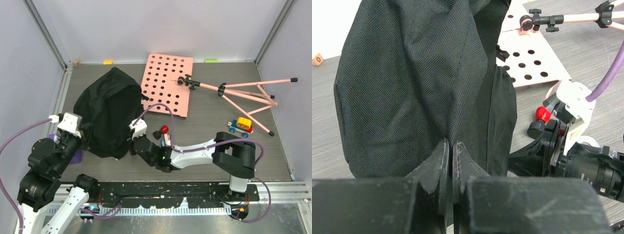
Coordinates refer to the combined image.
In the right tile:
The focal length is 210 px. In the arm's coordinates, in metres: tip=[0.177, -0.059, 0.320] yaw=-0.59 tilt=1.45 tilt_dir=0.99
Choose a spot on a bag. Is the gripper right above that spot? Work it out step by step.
Bag: pixel (408, 83)
Where the gripper would land: (448, 143)
Gap right in the image ≈ -0.028 m
Gap up in the image ≈ 0.038 m
Image right, in the arm's axes = (cos(yaw), sin(yaw)) = (cos(-0.59), sin(-0.59)) = (0.831, -0.556)
Image up, in the arm's axes = (-sin(yaw), cos(yaw)) = (0.556, 0.831)
Move = gap right * image right + gap up * image up = -0.028 * (0.831, -0.556) + 0.038 * (0.556, 0.831) = (-0.002, 0.047) m
New position = tip + move = (0.177, -0.059) + (-0.002, 0.047) = (0.175, -0.012) m
Length of the move = sqrt((-0.002)^2 + 0.047^2) = 0.047 m
Lined up (within 0.02 m)? 0.047 >= 0.02, so no
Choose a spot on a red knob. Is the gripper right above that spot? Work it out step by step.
Red knob: pixel (540, 114)
Where the gripper would land: (448, 143)
Gap right in the image ≈ 0.188 m
Gap up in the image ≈ 0.205 m
Image right, in the arm's axes = (cos(yaw), sin(yaw)) = (cos(-0.59), sin(-0.59)) = (0.831, -0.556)
Image up, in the arm's axes = (-sin(yaw), cos(yaw)) = (0.556, 0.831)
Move = gap right * image right + gap up * image up = 0.188 * (0.831, -0.556) + 0.205 * (0.556, 0.831) = (0.270, 0.066) m
New position = tip + move = (0.177, -0.059) + (0.270, 0.066) = (0.447, 0.007) m
Length of the move = sqrt(0.270^2 + 0.066^2) = 0.278 m
Lined up (within 0.02 m)? 0.278 >= 0.02, so no
